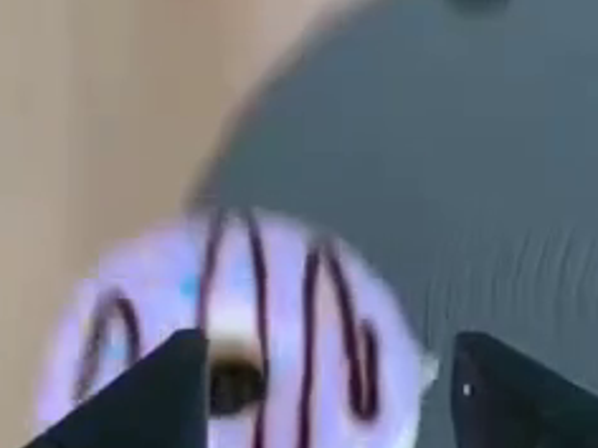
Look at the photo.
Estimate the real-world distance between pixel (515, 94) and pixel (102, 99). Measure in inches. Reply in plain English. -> Looks like 4.8 inches.
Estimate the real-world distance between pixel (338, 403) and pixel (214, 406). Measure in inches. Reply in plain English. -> Looks like 1.0 inches.
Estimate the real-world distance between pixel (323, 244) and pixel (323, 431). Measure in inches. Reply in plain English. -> Looks like 1.7 inches.
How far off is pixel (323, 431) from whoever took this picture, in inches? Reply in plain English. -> 6.3 inches from the camera.
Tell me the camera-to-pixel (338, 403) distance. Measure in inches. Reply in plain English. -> Roughly 6.4 inches from the viewpoint.
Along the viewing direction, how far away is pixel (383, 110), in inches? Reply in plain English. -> Approximately 9.5 inches.
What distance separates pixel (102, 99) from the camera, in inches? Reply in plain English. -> Approximately 9.8 inches.
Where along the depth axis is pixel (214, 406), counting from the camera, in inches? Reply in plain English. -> Somewhere near 6.4 inches.
